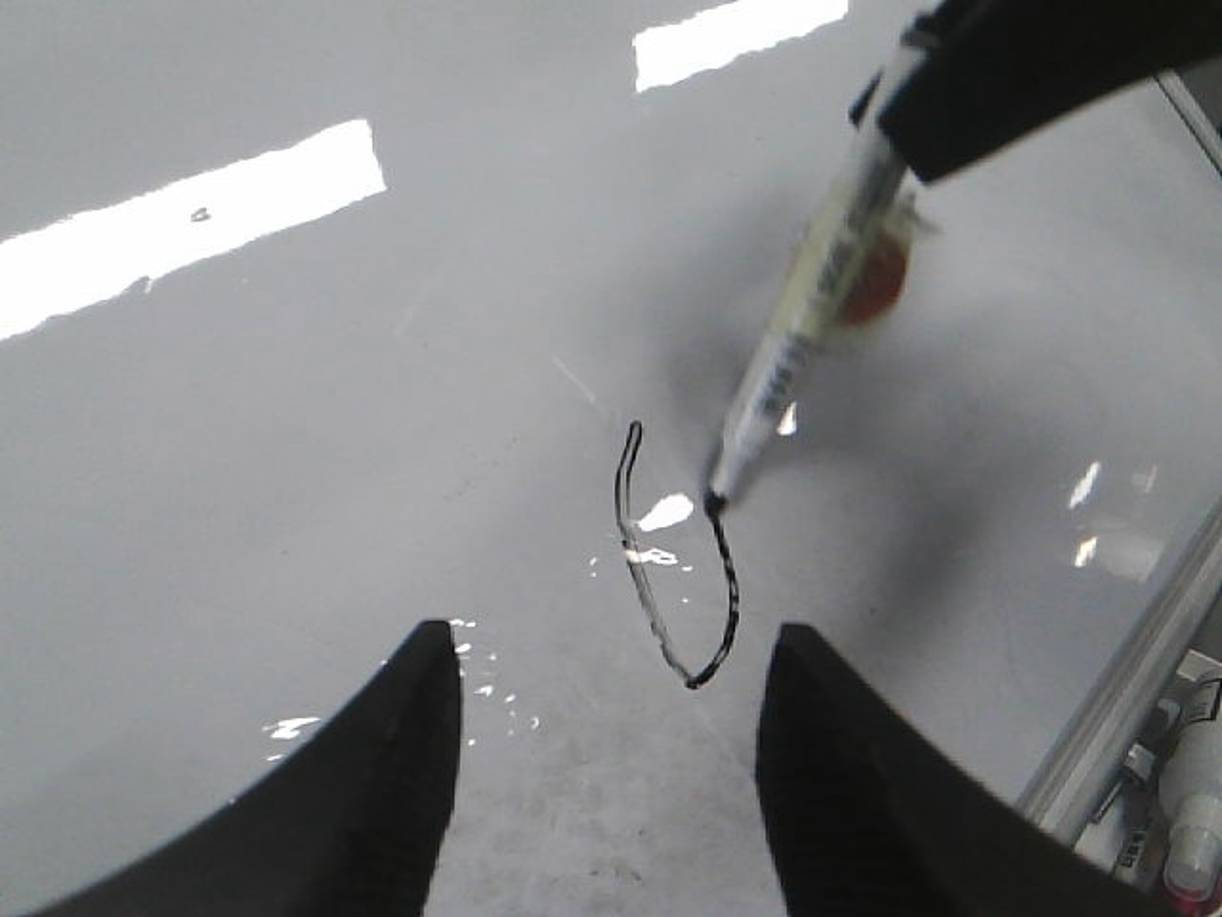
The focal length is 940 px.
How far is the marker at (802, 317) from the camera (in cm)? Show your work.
Actual span ~ 12.6 cm
Endpoints: (716, 505), (925, 53)
Apparent span = sqrt((925 - 716)**2 + (505 - 53)**2) = 498 px
Distance from the camera = focal length * actual span / apparent span = 940 * 12.6 / 498 = 23.8 cm
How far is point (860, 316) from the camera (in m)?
0.26
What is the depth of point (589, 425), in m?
0.25
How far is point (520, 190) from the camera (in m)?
0.27
